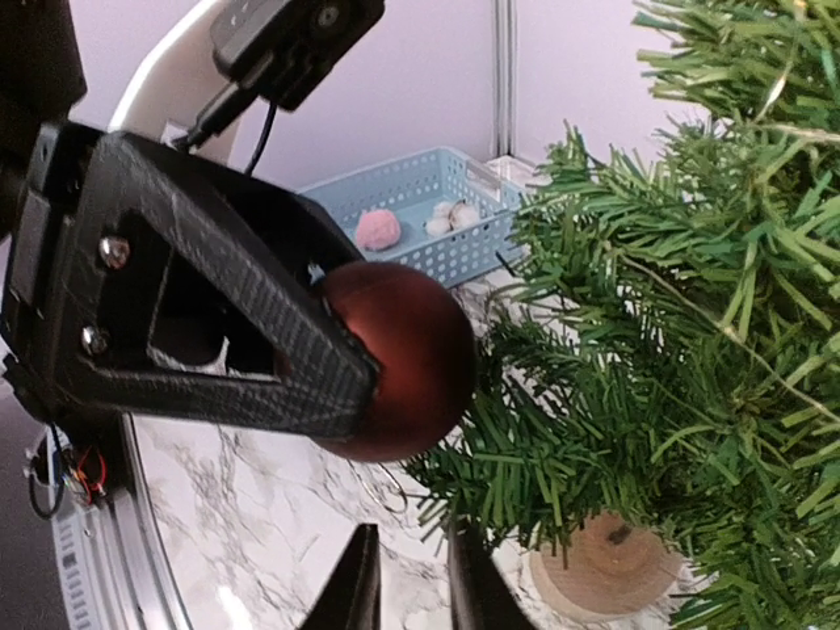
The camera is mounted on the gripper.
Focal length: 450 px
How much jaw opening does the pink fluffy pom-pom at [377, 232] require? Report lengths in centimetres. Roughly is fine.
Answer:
approx. 6cm
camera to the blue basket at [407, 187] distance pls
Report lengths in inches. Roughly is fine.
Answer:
approx. 26in
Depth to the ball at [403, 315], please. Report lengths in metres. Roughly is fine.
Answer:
approx. 0.09m
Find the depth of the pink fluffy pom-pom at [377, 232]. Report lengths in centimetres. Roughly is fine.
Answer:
approx. 58cm
